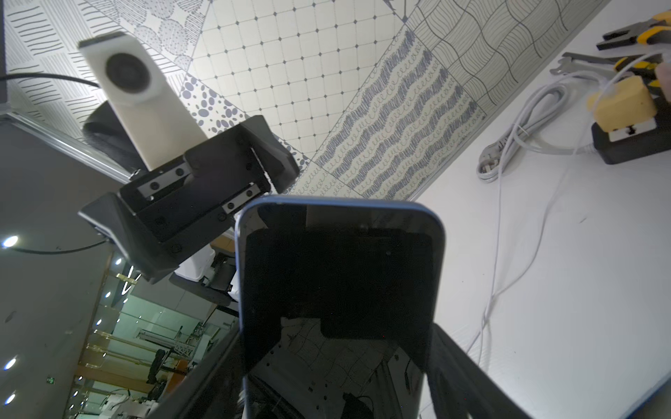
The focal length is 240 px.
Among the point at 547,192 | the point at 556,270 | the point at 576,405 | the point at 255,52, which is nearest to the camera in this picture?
the point at 576,405

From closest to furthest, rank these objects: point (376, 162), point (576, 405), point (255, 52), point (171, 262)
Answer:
point (171, 262)
point (576, 405)
point (255, 52)
point (376, 162)

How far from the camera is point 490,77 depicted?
547 millimetres

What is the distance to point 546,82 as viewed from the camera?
1.418 ft

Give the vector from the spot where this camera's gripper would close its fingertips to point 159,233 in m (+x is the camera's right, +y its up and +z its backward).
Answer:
(-0.136, 0.030, -0.089)

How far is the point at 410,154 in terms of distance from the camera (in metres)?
0.638

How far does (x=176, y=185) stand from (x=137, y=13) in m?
0.525

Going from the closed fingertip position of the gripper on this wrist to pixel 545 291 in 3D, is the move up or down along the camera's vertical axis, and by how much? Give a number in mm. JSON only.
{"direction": "down", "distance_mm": 49}

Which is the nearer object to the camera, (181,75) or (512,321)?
(512,321)

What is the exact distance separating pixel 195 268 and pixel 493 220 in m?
0.552

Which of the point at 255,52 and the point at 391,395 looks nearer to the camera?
the point at 391,395

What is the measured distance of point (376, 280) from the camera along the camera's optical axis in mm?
81

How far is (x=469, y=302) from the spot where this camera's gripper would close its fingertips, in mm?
353

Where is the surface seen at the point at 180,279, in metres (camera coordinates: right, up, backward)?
(-0.295, -0.134, -0.455)

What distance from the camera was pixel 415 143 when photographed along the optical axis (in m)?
0.622

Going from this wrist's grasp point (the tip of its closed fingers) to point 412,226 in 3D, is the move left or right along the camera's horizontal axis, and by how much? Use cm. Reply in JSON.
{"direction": "right", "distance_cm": 2.6}

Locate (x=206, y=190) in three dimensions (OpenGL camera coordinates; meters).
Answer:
(-0.105, 0.011, -0.196)

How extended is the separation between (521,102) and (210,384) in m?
0.614

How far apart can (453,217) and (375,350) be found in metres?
0.448

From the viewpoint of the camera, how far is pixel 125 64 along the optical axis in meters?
0.147

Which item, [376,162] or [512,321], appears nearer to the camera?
[512,321]

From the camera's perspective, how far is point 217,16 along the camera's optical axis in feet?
1.581

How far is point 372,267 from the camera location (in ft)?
0.263

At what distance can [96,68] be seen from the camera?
0.139 metres

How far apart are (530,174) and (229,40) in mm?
622

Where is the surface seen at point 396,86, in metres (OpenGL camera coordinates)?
(0.151, 0.259, -0.552)

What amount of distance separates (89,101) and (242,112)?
1.196 feet
